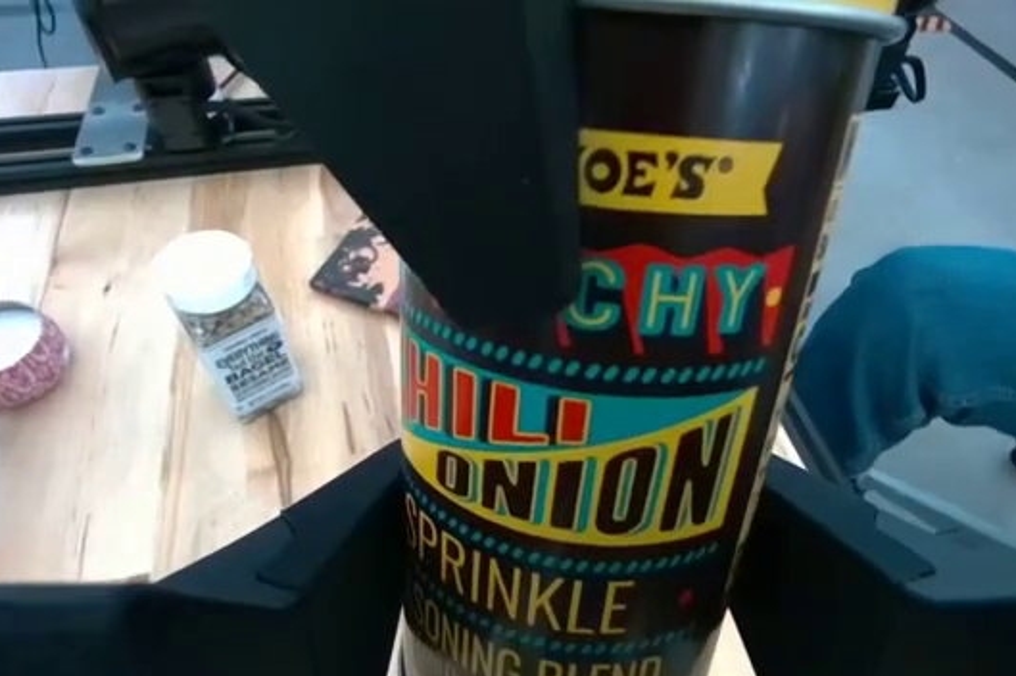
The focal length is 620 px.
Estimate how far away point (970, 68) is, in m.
2.157
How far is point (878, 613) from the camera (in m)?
0.061
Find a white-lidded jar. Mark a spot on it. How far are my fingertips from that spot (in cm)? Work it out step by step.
Where the fingertips would meet: at (568, 460), depth ≈ 11.0 cm
White-lidded jar: at (204, 269), depth ≈ 29.4 cm
Forward = object depth − fingertip depth = 29.4 − 11.0 = 18.4 cm
Right of the fingertips ≈ -15.5 cm
Down from the fingertips ≈ -5.8 cm
Total distance = √(forward² + right² + down²) = √(18.4² + (-15.5)² + (-5.8)²) = 24.7 cm
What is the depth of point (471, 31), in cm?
4.1
